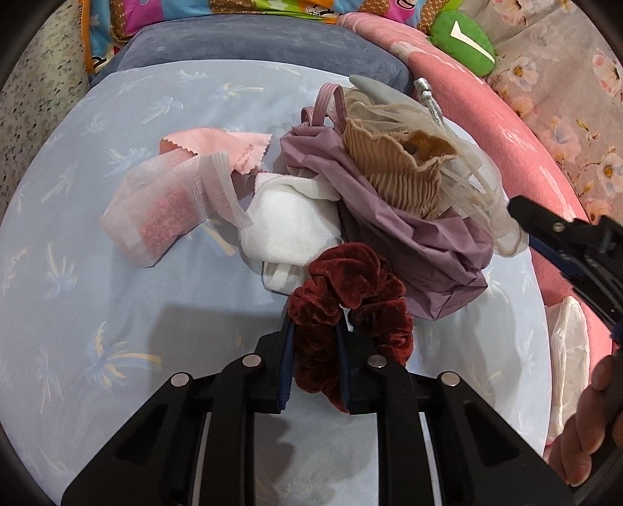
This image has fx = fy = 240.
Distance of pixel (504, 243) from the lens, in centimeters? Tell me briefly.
The estimated depth of pixel (504, 243) from the camera is 10.5 cm.

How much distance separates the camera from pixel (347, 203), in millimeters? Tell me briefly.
The estimated depth of pixel (347, 203) from the camera is 109 mm.

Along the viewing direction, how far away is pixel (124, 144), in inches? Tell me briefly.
Pixel (124, 144) appears at a camera distance of 5.7 in.

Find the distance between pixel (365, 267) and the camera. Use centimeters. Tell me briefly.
Pixel (365, 267) sits 10.3 cm from the camera.

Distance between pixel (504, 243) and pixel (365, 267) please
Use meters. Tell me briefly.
As the crow flies, pixel (504, 243) to pixel (365, 267) is 0.086 m.

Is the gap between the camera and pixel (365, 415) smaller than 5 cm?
no

